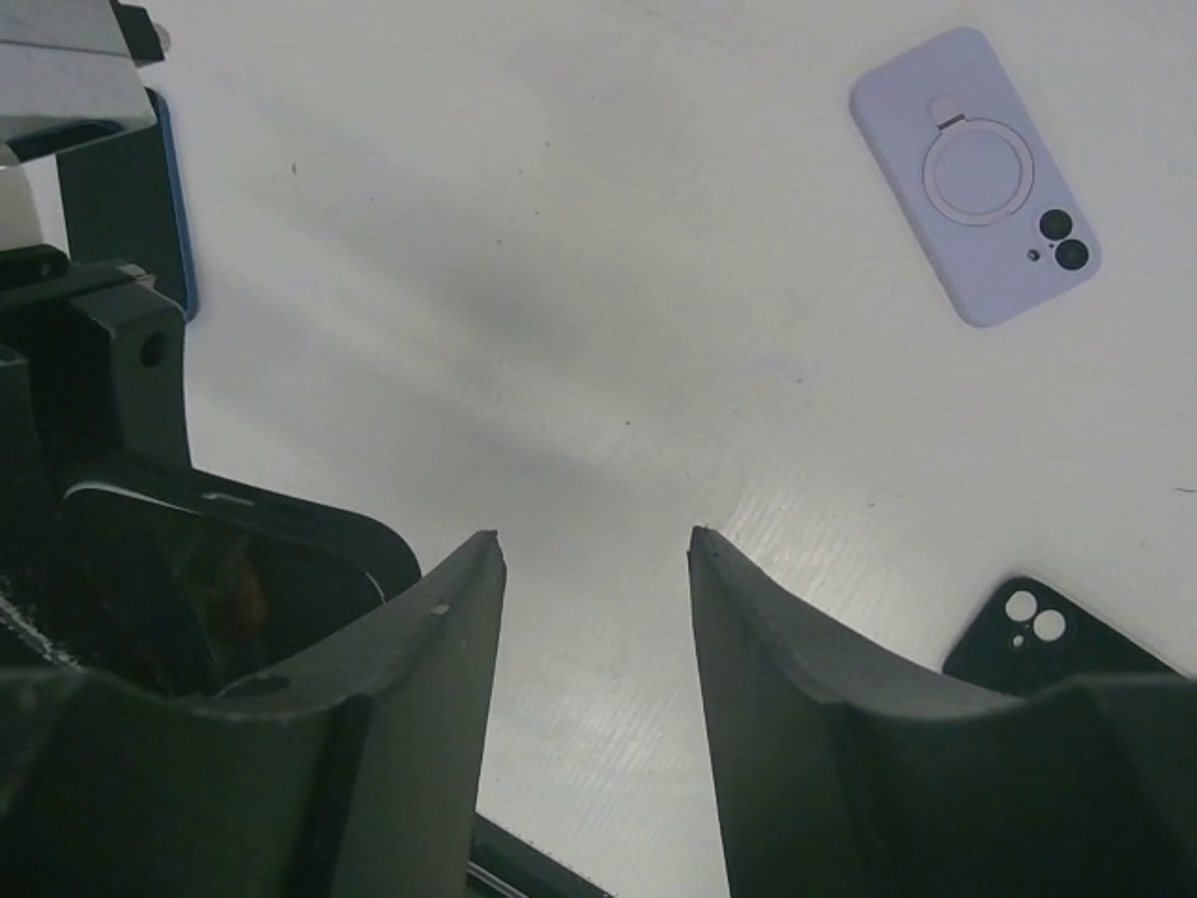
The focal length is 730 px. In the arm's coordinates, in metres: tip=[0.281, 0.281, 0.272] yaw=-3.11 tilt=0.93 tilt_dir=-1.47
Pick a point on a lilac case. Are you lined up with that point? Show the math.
Lilac case: pixel (1003, 232)
Spot straight below the gripper: (644, 512)
Error right in the image ≈ 0.190 m
Error up in the image ≈ 0.145 m
Image right, in the arm's axes = (cos(yaw), sin(yaw)) = (cos(-3.11), sin(-3.11)) = (-1.000, -0.032)
Image up, in the arm's axes = (-sin(yaw), cos(yaw)) = (0.032, -1.000)
Move = error right × image right + error up × image up = 0.190 × (-1.000, -0.032) + 0.145 × (0.032, -1.000) = (-0.185, -0.151) m
New position = tip + move = (0.281, 0.281) + (-0.185, -0.151) = (0.096, 0.130) m
Length of the move = √((-0.185)² + (-0.151)²) = 0.239 m
Lined up (within 0.02 m)? 0.239 ≥ 0.02, so no
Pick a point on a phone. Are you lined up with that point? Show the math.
Phone: pixel (118, 182)
Spot straight below the gripper: (644, 512)
Error right in the image ≈ -0.309 m
Error up in the image ≈ 0.195 m
Image right, in the arm's axes = (cos(yaw), sin(yaw)) = (cos(-3.11), sin(-3.11)) = (-1.000, -0.032)
Image up, in the arm's axes = (-sin(yaw), cos(yaw)) = (0.032, -1.000)
Move = error right × image right + error up × image up = -0.309 × (-1.000, -0.032) + 0.195 × (0.032, -1.000) = (0.315, -0.185) m
New position = tip + move = (0.281, 0.281) + (0.315, -0.185) = (0.596, 0.096) m
Length of the move = √(0.315² + (-0.185)²) = 0.365 m
Lined up (within 0.02 m)? 0.365 ≥ 0.02, so no
